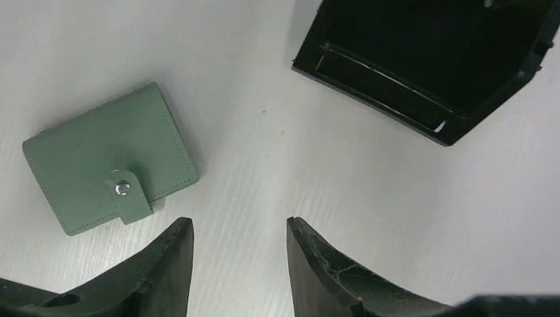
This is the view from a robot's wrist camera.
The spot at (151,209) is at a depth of 28.2 centimetres.
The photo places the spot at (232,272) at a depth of 29.1 centimetres.
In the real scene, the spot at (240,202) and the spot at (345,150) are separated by 8.6 centimetres, point to point.
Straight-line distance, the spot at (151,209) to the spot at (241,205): 6.6 centimetres.
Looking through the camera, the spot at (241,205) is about 29.1 centimetres away.
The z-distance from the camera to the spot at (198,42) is 28.8 centimetres.
